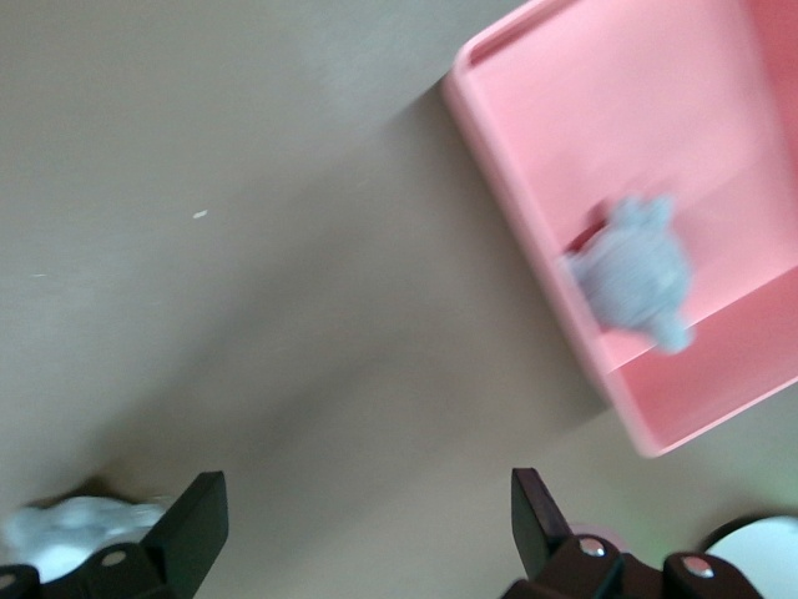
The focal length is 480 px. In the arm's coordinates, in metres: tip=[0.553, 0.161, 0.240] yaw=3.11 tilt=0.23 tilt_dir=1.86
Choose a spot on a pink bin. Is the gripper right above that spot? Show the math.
Pink bin: pixel (647, 111)
Spot straight below the gripper: (362, 277)
Gap right in the picture ~ 0.225 m
Gap up in the picture ~ 0.124 m
Picture right, in the arm's axes = (cos(yaw), sin(yaw)) = (cos(3.11), sin(3.11)) = (-1.000, 0.032)
Picture up, in the arm's axes = (-sin(yaw), cos(yaw)) = (-0.032, -1.000)
Move = gap right * picture right + gap up * picture up = 0.225 * (-1.000, 0.032) + 0.124 * (-0.032, -1.000) = (-0.229, -0.117) m
Goal = tip + move = (0.553, 0.161) + (-0.229, -0.117) = (0.324, 0.044) m
Distance to move = sqrt((-0.229)**2 + (-0.117)**2) = 0.257 m
Lined up (within 0.02 m)? 0.257 >= 0.02, so no
